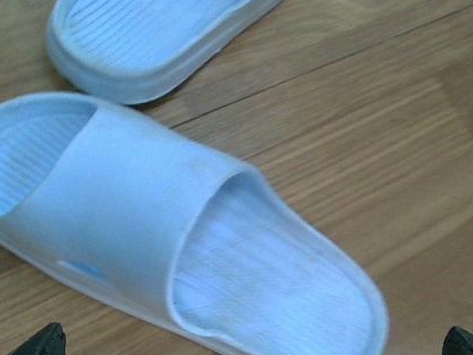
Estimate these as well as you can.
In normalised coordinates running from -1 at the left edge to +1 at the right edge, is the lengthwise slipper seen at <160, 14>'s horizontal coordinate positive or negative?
Negative.
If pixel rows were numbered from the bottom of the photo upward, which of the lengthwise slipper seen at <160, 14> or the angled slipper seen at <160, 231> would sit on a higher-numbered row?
The lengthwise slipper.
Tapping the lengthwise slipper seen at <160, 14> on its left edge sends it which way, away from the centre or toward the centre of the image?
Toward the centre.
